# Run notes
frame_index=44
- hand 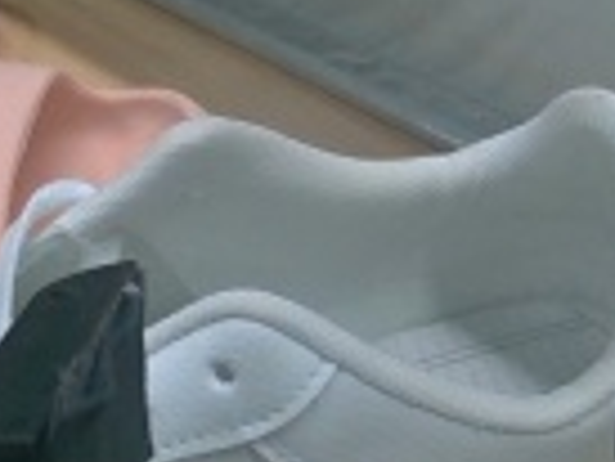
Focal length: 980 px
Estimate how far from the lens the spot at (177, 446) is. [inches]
6.3
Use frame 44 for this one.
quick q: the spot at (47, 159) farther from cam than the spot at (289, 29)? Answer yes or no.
No.
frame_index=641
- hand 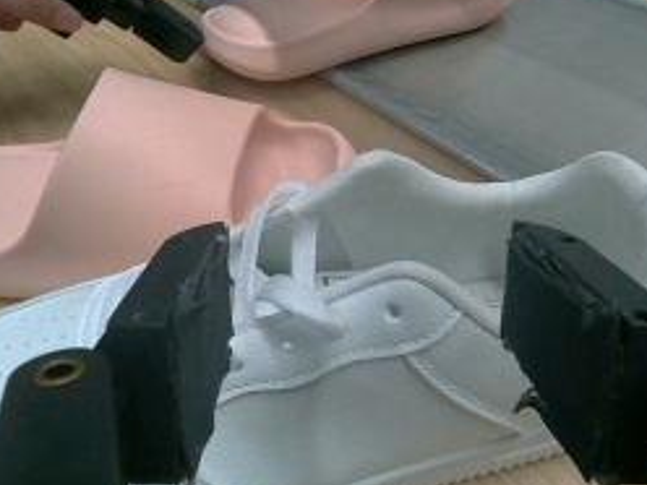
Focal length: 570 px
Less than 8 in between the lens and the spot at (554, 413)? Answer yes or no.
Yes.
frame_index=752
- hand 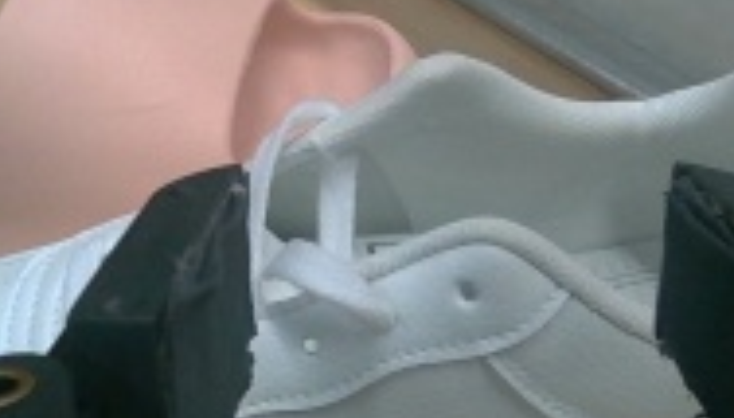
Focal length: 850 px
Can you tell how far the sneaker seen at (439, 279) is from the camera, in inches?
6.1
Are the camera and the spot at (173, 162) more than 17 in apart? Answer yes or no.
No.
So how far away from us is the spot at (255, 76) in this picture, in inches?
10.8
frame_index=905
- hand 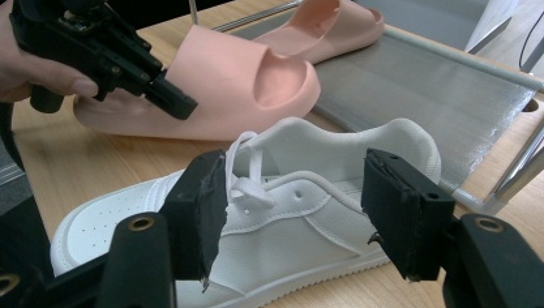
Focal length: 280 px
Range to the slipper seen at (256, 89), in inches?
10.4
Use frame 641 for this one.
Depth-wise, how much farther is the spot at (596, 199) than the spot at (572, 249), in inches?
4.2
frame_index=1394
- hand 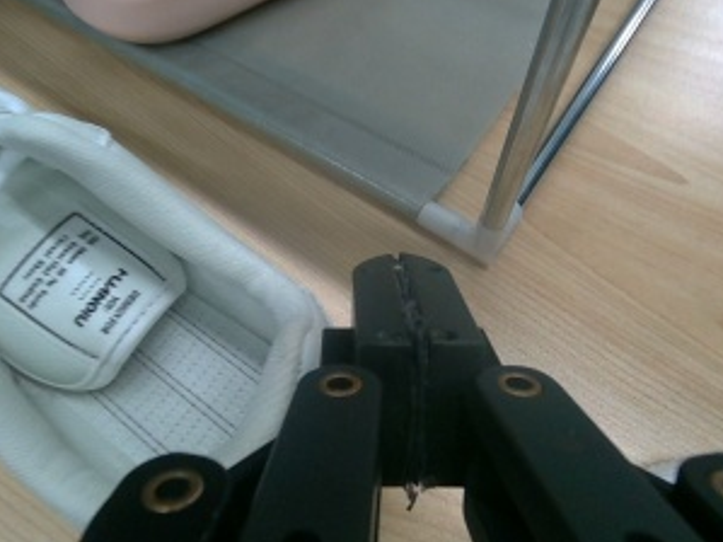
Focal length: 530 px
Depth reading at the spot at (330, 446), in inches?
2.4
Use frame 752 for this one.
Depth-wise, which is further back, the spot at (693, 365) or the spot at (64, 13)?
spot at (64, 13)
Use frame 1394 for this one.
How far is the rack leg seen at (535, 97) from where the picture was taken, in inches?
5.3
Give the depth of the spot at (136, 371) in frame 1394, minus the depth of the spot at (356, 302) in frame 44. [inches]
-1.6
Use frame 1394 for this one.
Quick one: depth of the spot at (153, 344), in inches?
7.9
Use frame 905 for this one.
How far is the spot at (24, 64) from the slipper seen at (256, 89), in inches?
6.9
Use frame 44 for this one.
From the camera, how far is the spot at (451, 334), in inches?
9.7
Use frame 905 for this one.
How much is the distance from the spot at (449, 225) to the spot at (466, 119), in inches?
13.2
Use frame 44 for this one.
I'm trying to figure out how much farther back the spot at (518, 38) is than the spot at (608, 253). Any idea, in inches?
6.6
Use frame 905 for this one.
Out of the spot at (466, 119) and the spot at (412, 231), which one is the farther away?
spot at (466, 119)
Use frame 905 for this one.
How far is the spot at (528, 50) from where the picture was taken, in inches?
66.8
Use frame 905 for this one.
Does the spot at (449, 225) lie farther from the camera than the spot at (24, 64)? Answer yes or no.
No.
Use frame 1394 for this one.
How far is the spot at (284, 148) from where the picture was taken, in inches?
9.7
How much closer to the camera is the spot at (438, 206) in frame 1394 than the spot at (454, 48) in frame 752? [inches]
5.0
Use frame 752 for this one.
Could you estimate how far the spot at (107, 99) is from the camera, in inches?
9.8
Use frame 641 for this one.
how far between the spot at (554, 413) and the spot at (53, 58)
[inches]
17.6
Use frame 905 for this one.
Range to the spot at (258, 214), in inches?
6.4
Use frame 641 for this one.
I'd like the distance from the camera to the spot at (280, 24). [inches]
15.4
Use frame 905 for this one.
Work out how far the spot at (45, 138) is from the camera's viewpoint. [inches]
13.0
